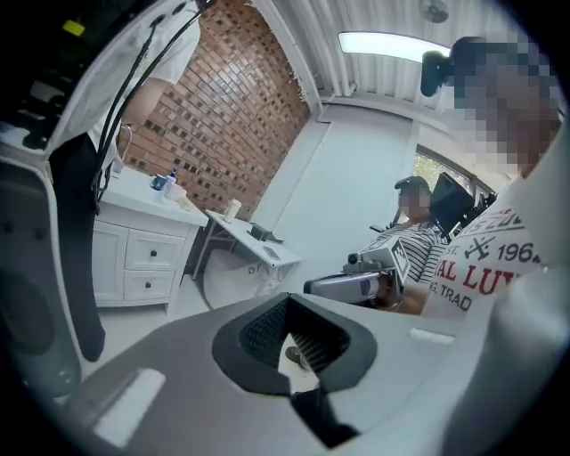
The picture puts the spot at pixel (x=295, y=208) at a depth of 5.2 feet.
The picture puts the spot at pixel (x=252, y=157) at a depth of 4.5 feet.
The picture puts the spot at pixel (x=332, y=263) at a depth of 4.2 feet.
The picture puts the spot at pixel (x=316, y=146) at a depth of 5.5 feet.
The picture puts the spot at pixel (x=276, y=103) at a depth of 4.1 feet.
